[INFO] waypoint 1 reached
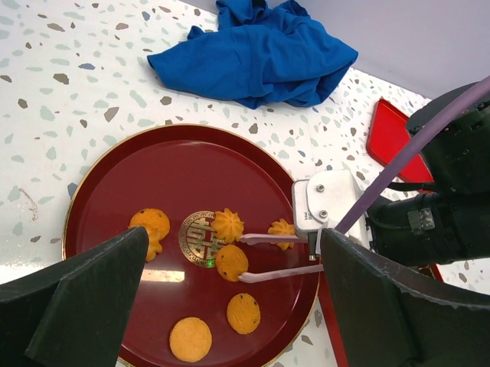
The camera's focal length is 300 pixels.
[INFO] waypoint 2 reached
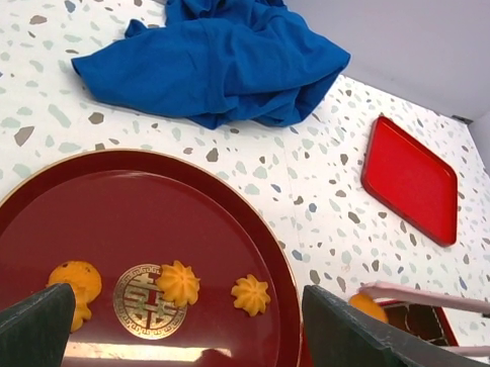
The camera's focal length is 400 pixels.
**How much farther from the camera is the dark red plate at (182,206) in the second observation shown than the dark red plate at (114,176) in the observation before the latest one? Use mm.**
77

